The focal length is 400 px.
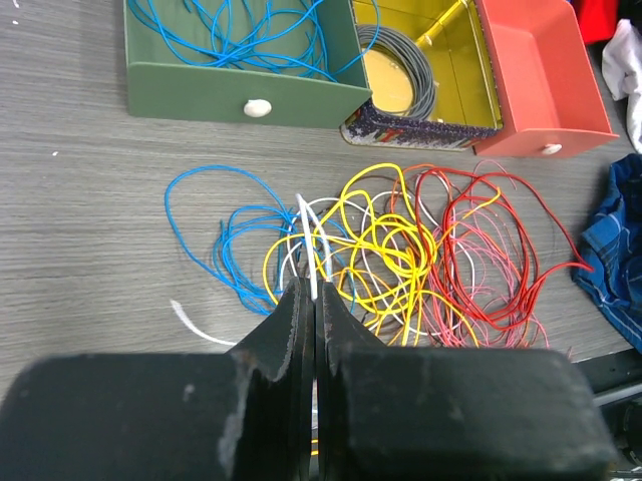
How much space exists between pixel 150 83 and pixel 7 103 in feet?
0.328

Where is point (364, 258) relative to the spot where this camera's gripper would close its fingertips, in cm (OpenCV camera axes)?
(4.2, -0.4, 20.8)

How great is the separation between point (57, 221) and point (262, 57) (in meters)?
0.218

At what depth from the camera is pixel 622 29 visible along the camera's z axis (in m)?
0.581

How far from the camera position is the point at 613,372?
0.496 metres

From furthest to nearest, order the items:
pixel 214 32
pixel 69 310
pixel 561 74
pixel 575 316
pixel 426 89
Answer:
pixel 561 74 → pixel 575 316 → pixel 426 89 → pixel 214 32 → pixel 69 310

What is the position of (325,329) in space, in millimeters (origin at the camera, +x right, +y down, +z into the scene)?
(1, 21, 94)

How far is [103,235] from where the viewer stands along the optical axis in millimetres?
272

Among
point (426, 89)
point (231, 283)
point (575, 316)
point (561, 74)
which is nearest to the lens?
point (231, 283)

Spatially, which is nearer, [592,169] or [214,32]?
[214,32]

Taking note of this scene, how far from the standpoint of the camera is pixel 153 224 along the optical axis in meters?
0.288

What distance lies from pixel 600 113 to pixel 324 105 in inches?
15.40

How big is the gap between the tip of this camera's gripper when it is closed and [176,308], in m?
0.170

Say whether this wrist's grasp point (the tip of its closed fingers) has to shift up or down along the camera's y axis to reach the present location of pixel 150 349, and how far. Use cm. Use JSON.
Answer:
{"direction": "down", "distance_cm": 5.5}

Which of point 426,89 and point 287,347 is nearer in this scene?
point 287,347

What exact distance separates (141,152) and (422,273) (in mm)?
251

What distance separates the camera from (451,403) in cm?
3.1

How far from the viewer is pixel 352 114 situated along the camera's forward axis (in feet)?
1.174

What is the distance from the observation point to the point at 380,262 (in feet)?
1.201

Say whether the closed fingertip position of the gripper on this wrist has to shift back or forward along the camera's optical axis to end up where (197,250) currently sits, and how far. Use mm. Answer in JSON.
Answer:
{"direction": "forward", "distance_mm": 148}

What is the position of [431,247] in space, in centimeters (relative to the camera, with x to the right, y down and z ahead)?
(10.2, 0.4, 36.7)

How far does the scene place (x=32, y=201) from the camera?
0.259 meters

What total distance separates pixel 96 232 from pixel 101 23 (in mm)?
168

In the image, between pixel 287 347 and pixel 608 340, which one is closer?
pixel 287 347

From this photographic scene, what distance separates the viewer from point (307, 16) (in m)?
0.385

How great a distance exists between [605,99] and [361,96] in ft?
1.715

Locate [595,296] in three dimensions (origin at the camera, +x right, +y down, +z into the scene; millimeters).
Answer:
(337, 66, 481)
